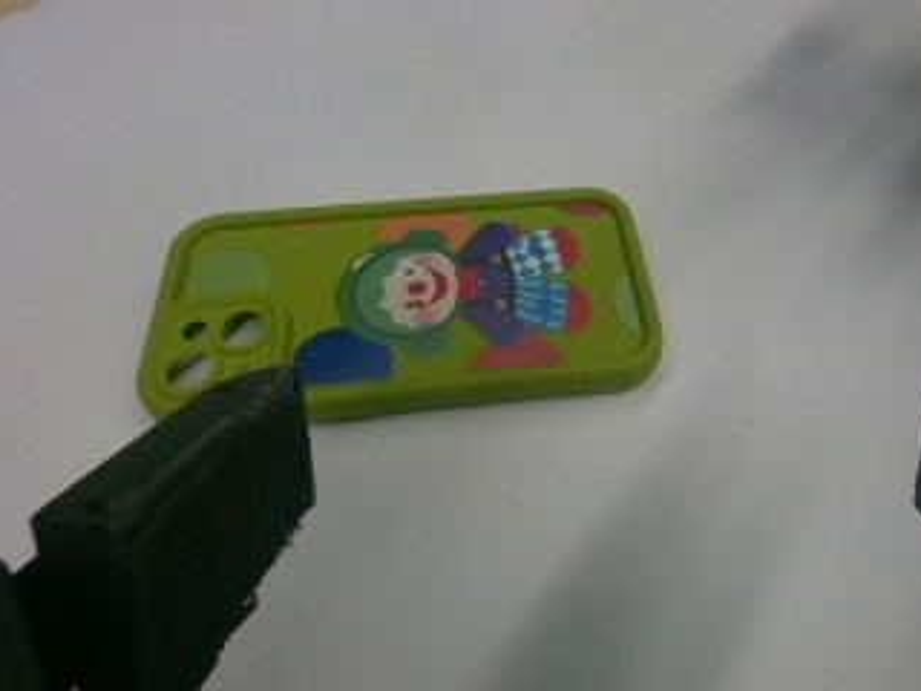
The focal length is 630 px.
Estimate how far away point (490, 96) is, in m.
0.262
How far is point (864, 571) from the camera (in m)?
0.161
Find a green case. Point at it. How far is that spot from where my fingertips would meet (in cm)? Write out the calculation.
Where the fingertips would meet: pixel (615, 380), depth ~ 11.2 cm
Green case: pixel (461, 300), depth ~ 19.0 cm
Forward = object depth - fingertip depth = 19.0 - 11.2 = 7.8 cm
Right of the fingertips ~ -3.9 cm
Down from the fingertips ~ -2.0 cm
Total distance = sqrt(forward**2 + right**2 + down**2) = sqrt(7.8**2 + (-3.9)**2 + (-2.0)**2) = 8.9 cm
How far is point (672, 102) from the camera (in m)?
0.264
